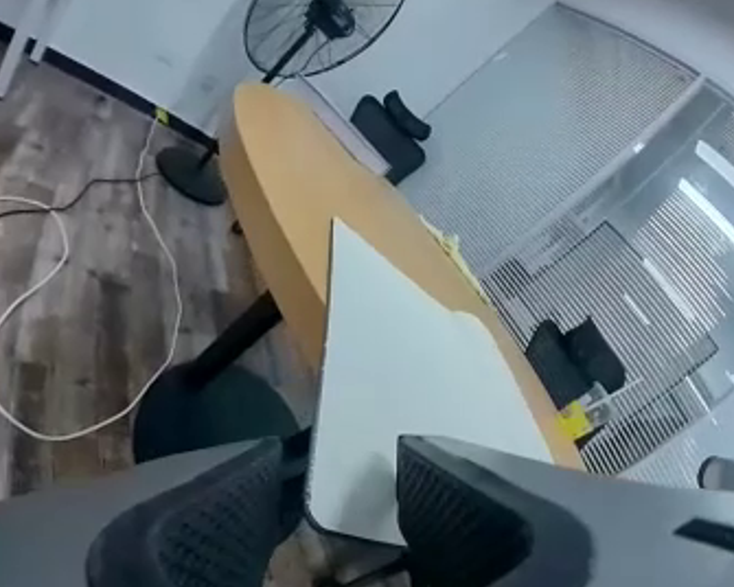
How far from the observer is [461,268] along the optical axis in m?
0.901

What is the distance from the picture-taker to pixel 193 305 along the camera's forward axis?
100.2 cm

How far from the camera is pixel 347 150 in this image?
62.7cm

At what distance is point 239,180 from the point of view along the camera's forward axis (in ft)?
0.625

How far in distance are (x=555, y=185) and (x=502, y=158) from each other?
1.061 ft

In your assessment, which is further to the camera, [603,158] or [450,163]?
[450,163]

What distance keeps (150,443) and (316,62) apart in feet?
5.047

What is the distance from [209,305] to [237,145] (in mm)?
981

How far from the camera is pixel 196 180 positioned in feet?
4.529

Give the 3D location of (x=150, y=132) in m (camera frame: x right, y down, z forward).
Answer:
(-1.101, -0.822, 1.367)

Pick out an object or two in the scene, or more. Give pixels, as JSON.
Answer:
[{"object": "notebook", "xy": [406, 364]}]

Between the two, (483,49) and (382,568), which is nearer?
(382,568)

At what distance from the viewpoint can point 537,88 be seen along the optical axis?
62.19 inches

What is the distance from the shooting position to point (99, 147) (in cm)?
103.2

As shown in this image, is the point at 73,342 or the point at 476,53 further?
the point at 476,53

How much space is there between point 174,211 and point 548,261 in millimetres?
1667

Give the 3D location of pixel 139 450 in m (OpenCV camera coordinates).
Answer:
(-0.498, 0.357, 0.600)

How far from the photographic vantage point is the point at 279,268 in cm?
16.4
